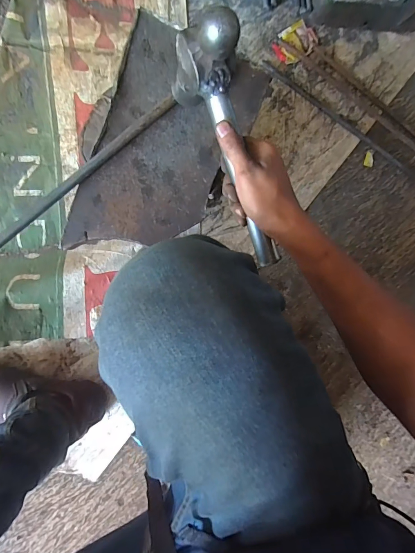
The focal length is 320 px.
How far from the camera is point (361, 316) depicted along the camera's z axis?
1.011 ft

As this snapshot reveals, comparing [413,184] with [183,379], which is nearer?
[183,379]

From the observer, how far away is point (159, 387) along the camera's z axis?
0.159 meters

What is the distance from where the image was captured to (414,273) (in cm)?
73.2

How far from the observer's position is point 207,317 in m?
0.159

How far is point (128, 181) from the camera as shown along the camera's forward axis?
408 mm

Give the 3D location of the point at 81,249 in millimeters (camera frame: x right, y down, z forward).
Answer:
(-233, -49, 606)

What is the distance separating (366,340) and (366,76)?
2.155ft

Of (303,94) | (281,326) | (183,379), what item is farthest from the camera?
(303,94)

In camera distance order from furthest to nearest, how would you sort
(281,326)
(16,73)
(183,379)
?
(16,73) > (281,326) > (183,379)

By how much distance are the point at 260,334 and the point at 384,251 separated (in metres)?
0.670

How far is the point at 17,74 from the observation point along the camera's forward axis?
0.584m

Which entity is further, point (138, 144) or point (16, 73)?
point (16, 73)

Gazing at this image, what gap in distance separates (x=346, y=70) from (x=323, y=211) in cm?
30.3

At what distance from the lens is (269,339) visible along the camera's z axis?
0.176 metres

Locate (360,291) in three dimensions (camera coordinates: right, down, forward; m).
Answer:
(0.145, 0.014, 0.306)

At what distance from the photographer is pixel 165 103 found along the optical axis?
1.290 feet

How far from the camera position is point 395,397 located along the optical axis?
0.315m

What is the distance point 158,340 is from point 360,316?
0.229 metres

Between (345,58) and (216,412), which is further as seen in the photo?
(345,58)

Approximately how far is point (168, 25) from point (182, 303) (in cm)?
39.7

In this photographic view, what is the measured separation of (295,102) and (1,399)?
0.781 meters

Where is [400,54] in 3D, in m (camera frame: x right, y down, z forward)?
(0.425, -0.488, 0.707)
